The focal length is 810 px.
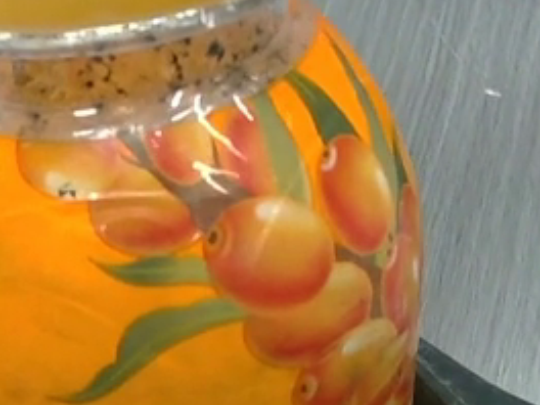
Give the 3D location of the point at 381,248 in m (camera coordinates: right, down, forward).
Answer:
(0.011, 0.005, 0.082)

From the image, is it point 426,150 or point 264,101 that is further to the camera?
point 426,150

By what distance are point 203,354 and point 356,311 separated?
0.054 ft

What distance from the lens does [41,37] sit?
2.62 inches

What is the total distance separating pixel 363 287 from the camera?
0.080 meters

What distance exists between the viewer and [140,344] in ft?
0.238

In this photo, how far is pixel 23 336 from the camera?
0.073m

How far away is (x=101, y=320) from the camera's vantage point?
0.072 meters

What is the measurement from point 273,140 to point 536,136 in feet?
1.180

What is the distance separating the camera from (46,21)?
0.216 ft

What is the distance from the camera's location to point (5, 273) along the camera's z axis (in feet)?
0.237

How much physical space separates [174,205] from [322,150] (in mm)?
16

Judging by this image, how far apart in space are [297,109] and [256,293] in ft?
0.059

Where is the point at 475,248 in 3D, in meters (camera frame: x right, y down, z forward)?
(0.097, 0.022, 0.388)

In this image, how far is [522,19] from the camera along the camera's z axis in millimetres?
447

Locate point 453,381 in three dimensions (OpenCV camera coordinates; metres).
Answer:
(0.025, 0.024, 0.109)

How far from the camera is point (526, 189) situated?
396 millimetres

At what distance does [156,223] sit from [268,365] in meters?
0.018
